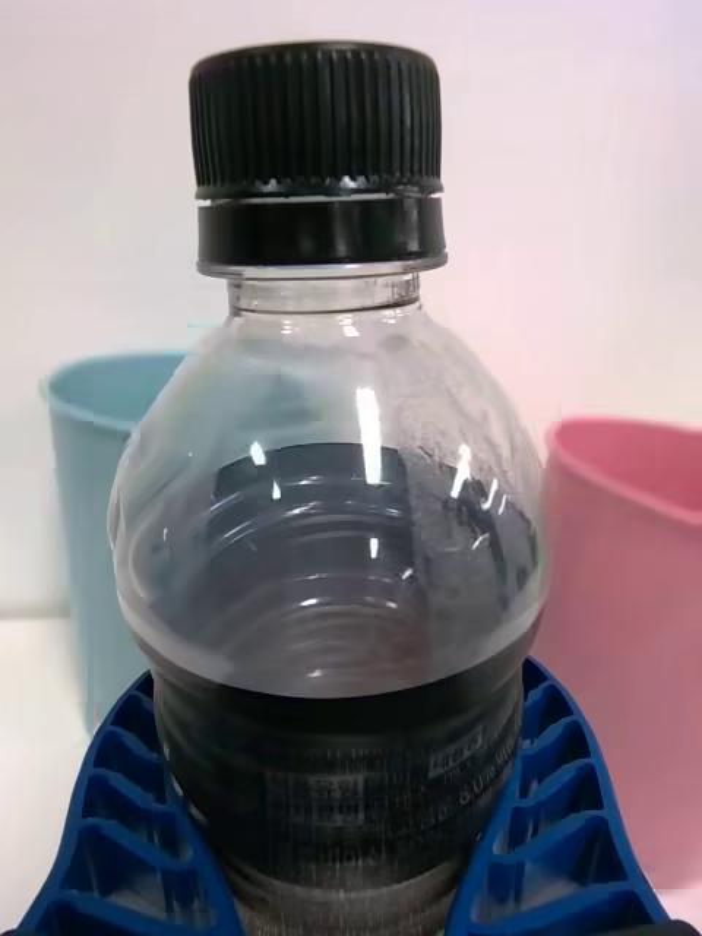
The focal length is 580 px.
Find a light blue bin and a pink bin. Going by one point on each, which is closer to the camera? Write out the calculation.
Light blue bin: at (98, 622), depth ≈ 30.7 cm
Pink bin: at (622, 616), depth ≈ 25.4 cm
Compare the depths: 25.4 < 30.7
Answer: pink bin
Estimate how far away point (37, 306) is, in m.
0.379
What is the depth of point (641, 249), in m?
0.449
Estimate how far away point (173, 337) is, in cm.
40.0
